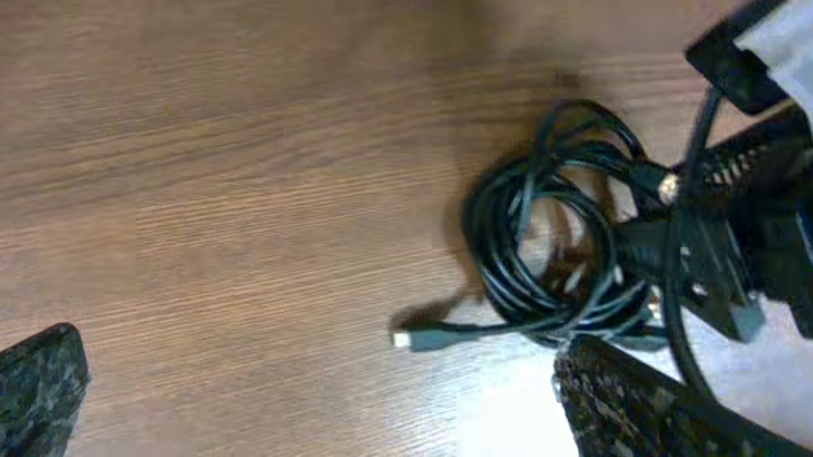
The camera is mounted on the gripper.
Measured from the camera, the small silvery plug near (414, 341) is 283 mm away.
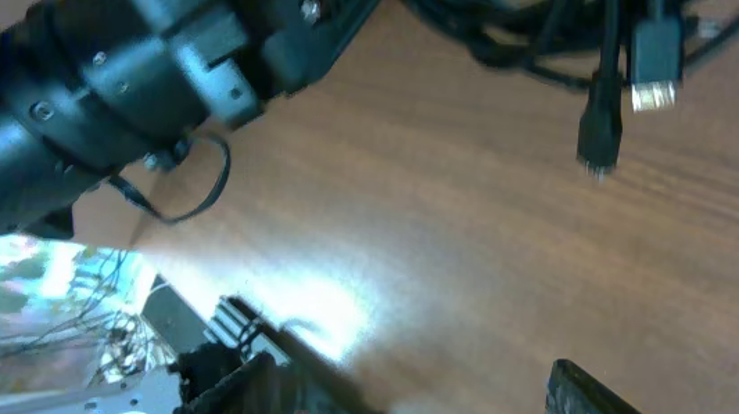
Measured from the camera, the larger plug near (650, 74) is 150 mm away.
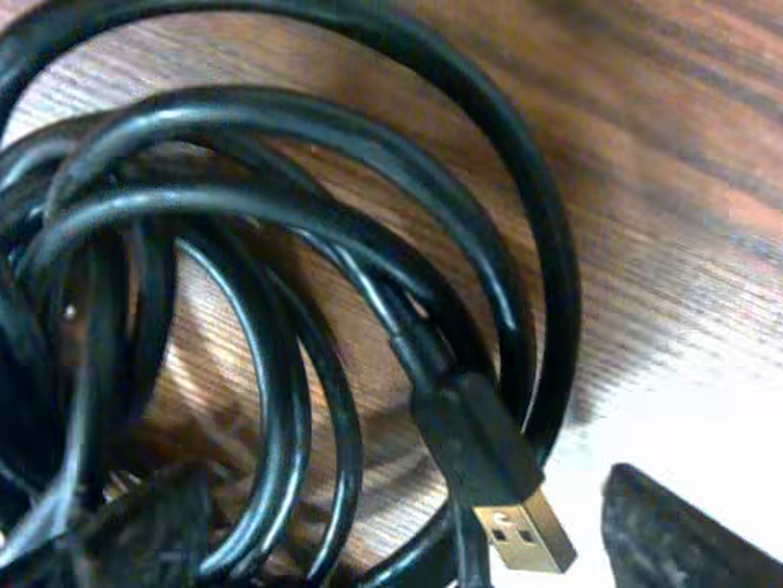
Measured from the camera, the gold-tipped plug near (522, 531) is 83 mm away.
